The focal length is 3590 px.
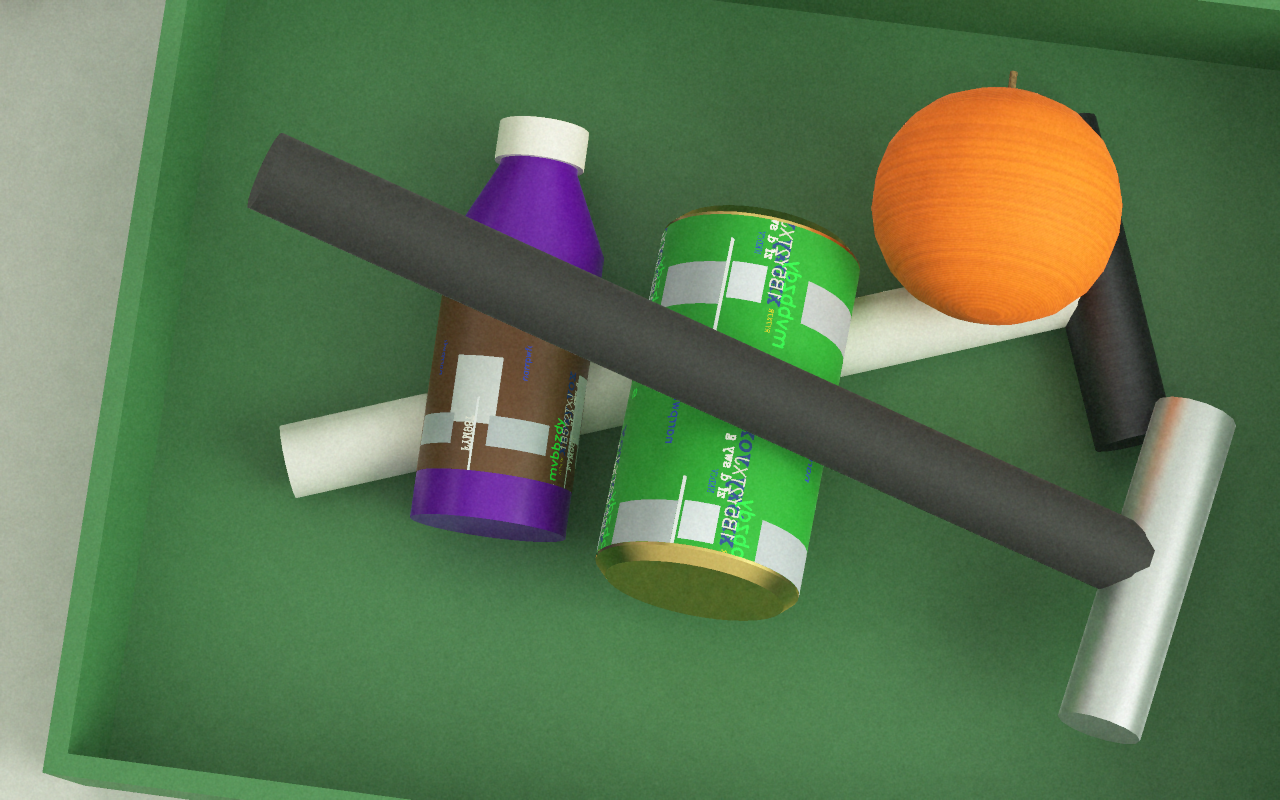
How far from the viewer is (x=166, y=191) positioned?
116.7cm

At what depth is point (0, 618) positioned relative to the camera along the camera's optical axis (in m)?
1.206

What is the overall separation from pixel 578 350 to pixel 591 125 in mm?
149

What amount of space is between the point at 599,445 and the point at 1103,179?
196mm

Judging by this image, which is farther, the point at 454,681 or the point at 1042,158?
the point at 454,681

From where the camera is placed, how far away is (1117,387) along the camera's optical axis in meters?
1.179

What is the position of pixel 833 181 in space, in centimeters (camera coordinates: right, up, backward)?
(6.6, 7.4, -121.9)

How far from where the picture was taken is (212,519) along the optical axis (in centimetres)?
120.5

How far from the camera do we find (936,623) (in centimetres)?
119.5

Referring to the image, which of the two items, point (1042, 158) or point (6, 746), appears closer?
point (1042, 158)

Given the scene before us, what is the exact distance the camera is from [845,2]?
3.973 feet

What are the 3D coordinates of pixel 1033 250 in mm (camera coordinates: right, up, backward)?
(123, 47, -1120)

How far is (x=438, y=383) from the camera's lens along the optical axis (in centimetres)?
117.1

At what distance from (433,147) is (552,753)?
21.0cm

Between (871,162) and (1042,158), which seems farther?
(871,162)

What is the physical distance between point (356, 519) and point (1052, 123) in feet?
0.882

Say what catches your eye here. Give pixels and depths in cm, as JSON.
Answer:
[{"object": "can", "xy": [702, 473], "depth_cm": 112.3}]

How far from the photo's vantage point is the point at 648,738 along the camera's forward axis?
1191 mm
